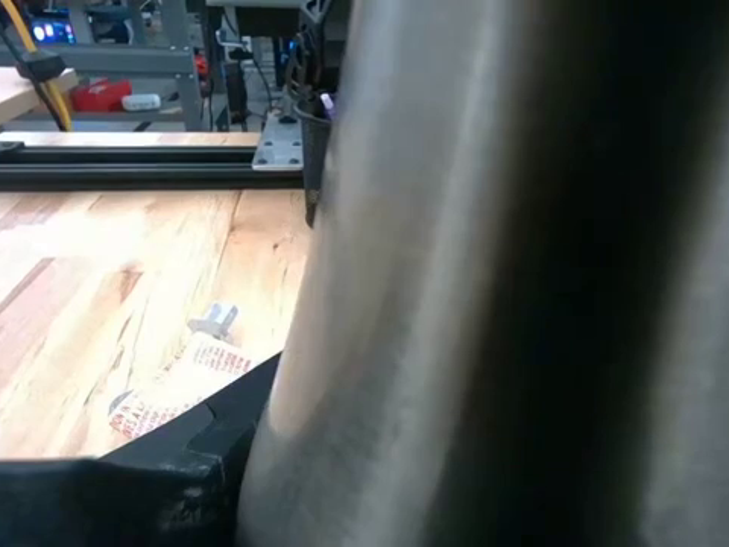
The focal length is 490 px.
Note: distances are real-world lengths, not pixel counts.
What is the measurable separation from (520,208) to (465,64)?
0.049 ft

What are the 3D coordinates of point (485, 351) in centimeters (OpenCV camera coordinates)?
(1.3, 0.8, 5.1)

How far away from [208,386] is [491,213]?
8.53 inches

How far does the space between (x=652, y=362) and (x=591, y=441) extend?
0.011 metres

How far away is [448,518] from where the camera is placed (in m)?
0.054

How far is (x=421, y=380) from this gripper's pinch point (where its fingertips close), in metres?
0.057

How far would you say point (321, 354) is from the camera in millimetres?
61

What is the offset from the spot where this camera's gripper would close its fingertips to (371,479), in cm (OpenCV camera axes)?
(-1.8, 0.4, -5.2)

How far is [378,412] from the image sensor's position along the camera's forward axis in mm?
56

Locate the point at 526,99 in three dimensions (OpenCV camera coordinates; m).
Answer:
(0.015, -0.016, 0.045)

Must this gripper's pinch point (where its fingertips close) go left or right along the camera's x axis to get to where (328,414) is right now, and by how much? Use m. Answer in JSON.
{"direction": "left", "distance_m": 0.023}

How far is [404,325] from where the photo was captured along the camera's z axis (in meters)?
0.054

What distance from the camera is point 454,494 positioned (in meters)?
0.054

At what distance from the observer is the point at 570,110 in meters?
0.044

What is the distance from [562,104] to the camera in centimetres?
4.4

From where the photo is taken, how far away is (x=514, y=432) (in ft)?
0.169

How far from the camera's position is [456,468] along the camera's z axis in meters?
0.053

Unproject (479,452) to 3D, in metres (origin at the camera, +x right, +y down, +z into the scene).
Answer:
(0.013, 0.019, 0.052)

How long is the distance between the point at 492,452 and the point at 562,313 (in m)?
0.017

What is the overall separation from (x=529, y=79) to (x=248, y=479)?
0.057m
